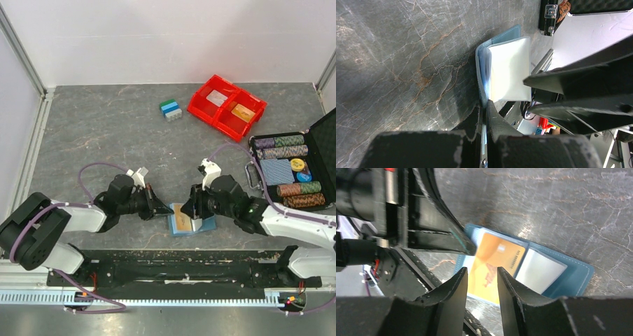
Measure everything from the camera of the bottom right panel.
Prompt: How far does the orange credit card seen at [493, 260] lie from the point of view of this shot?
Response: Somewhere near 20.6 centimeters.

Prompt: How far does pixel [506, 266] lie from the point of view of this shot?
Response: Somewhere near 19.9 centimeters.

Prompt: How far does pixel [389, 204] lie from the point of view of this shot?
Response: Somewhere near 15.3 centimeters.

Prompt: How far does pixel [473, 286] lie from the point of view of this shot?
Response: Somewhere near 22.2 centimeters.

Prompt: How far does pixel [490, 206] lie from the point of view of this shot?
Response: Somewhere near 22.5 centimeters.

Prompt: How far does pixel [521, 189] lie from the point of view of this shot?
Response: Somewhere near 20.1 centimeters.

